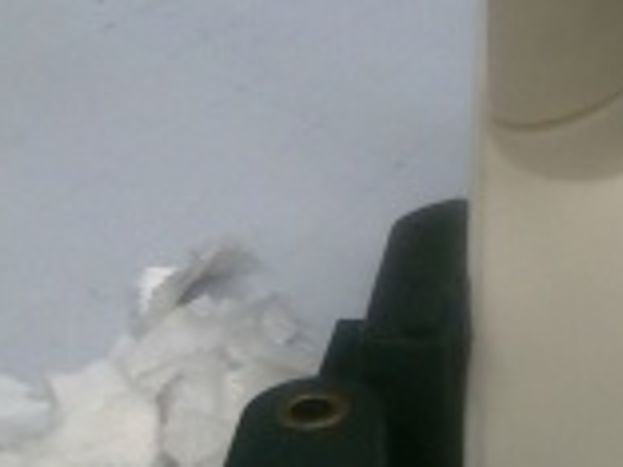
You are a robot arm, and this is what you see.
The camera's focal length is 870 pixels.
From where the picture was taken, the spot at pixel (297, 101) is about 27.0cm away.
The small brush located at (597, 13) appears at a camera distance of 9.5cm.
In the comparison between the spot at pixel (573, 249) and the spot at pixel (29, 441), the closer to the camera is the spot at pixel (573, 249).
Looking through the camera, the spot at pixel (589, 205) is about 10.2cm away.
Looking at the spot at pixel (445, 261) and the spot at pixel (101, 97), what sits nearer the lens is the spot at pixel (445, 261).
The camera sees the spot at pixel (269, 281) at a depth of 21.3cm.
